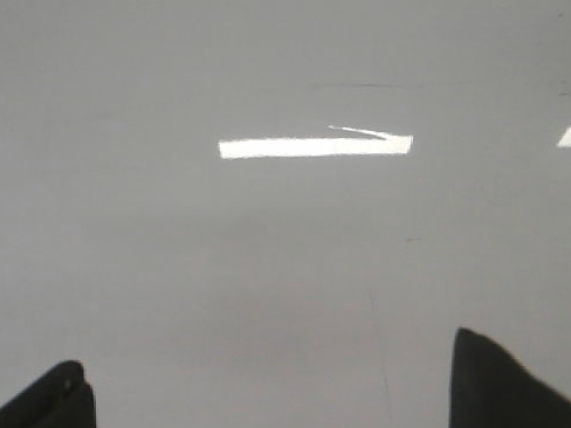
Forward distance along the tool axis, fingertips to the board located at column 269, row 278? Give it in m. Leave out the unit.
0.243

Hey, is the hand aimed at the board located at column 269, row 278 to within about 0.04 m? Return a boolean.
False

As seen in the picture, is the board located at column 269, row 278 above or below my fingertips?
Above

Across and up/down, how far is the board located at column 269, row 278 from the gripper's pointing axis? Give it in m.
left: 0.001 / down: 0.084

